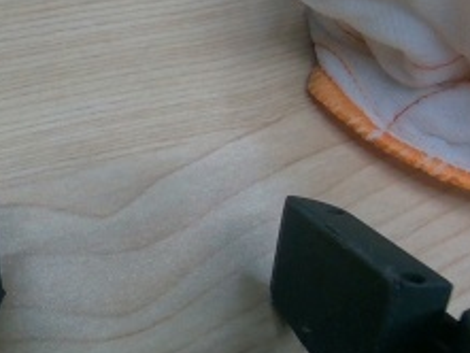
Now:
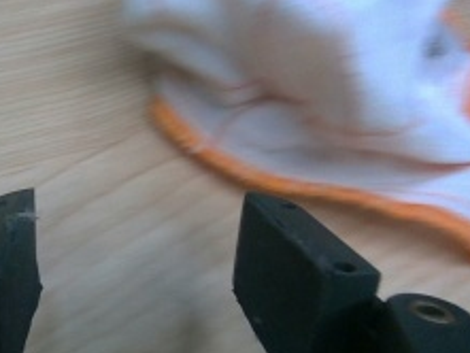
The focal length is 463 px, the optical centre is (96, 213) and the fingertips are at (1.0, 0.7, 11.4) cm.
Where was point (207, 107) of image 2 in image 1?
[386, 87]
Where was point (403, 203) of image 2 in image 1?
out of view
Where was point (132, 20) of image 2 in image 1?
out of view
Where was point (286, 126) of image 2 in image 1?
out of view
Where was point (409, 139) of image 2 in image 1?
out of view
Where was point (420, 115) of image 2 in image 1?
out of view
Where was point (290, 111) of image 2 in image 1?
out of view
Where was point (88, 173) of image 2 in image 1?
[244, 153]
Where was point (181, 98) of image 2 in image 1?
[348, 76]
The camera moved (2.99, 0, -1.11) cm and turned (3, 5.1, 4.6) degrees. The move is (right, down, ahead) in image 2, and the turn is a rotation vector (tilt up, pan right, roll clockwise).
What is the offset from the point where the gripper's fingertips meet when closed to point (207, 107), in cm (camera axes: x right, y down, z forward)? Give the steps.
Match in image 1: (386, 87)
Lens distortion: small
Corrected for the turn = (386, 87) rotated by (-3, -5.1, -4.6) degrees = (319, 98)
Parallax in x = 319 - 207 = 112 px
Pixels from centre = 319 - 96 = 223 px
Depth = (focal length * move right - pixels from centre * move ahead) / parallax = (463 * 2.99 - 223 * (-1.11)) / 112 = (1384.37 - (-247.53)) / 112 = 1631.9 / 112 = 14.6 cm
Right of the camera = (x - centre x) * depth / focal length = (207 - 96) * 14.6 / 463 = 3.5 cm
Down from the camera = (y - centre y) * depth / focal length = (107 - 213) * 14.6 / 463 = -3.3 cm
From the fingertips = (right, down, depth) - fingertips = (3.5, -3.3, 14.6) - (1.0, 0.7, 11.4) = (2.5, -4.0, 3.2) cm
Between the fingers? no
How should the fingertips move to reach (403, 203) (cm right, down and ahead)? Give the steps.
Match in image 1: out of view, so can't triangulate
Depth ~ 12.8 cm
Right of the camera = (x - centre x) * depth / focal length = (403 - 96) * 12.8 / 463 = 8.5 cm
Down from the camera = (y - centre y) * depth / focal length = (203 - 213) * 12.8 / 463 = -0.3 cm
From the fingertips = (right, down, depth) - fingertips = (8.5, -0.3, 12.8) - (1.0, 0.7, 11.4) = (7.5, -1.0, 1.4) cm
Between the fingers? no
